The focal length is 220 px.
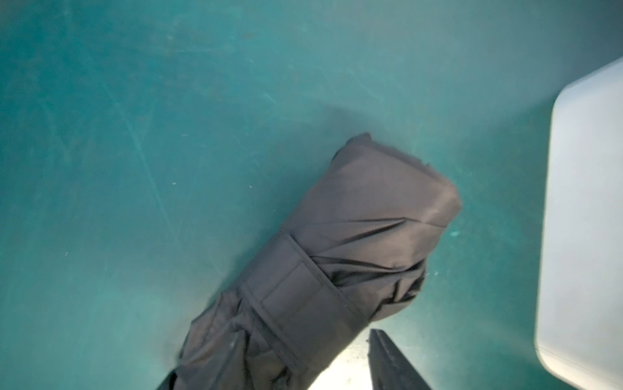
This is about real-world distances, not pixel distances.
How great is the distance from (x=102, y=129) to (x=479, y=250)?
250mm

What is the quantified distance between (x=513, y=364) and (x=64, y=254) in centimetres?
28.7

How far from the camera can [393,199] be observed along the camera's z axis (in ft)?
0.295

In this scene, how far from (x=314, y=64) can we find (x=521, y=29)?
0.155 metres

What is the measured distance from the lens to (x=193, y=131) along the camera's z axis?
0.443 feet

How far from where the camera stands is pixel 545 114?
0.156 metres

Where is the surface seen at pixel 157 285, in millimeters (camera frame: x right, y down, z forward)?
(-89, 43, 129)

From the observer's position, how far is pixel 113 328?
4.98 inches

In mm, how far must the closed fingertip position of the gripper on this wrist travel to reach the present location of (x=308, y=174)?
83

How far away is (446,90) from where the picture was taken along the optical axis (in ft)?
0.498

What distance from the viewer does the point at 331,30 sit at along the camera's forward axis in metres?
0.146

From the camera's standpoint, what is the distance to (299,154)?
0.459 ft

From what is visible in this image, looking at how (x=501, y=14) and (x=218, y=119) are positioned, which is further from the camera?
(x=501, y=14)

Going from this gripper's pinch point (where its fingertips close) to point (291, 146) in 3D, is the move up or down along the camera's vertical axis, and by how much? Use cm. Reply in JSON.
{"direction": "up", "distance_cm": 8.7}

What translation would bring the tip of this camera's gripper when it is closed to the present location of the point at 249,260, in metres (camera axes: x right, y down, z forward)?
(-0.036, -0.021, 0.037)

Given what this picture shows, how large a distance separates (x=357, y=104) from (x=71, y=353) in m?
0.222

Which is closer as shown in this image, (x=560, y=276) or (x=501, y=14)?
(x=560, y=276)

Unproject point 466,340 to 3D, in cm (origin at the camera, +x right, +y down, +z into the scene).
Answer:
(10.3, 8.0, 14.2)

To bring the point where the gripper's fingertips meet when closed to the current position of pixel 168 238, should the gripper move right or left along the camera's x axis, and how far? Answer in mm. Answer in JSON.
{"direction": "left", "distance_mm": 84}

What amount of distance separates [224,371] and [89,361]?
0.392 ft

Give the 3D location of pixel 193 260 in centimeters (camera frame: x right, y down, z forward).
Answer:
(-6.9, 3.0, 13.1)

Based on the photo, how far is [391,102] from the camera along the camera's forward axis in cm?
14.8

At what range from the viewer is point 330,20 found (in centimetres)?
14.7

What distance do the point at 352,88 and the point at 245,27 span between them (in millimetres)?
79
